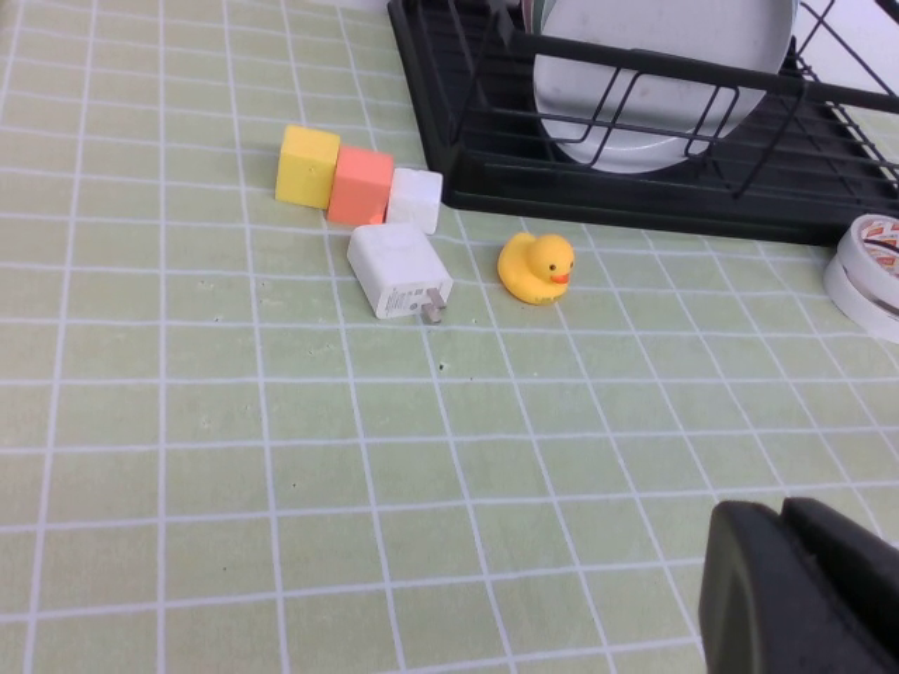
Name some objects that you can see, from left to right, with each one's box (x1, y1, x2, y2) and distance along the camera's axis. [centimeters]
1. yellow cube: [275, 125, 340, 209]; 52.2 cm
2. orange cube: [327, 146, 393, 226]; 52.3 cm
3. white power adapter: [347, 223, 454, 323]; 48.6 cm
4. white cube: [386, 167, 442, 234]; 53.8 cm
5. black dish rack: [389, 0, 899, 244]; 70.4 cm
6. yellow rubber duck: [497, 233, 575, 305]; 52.4 cm
7. white plate: [534, 0, 795, 174]; 64.0 cm
8. white tape roll: [825, 256, 899, 344]; 60.9 cm
9. white tape roll: [837, 215, 899, 313]; 61.1 cm

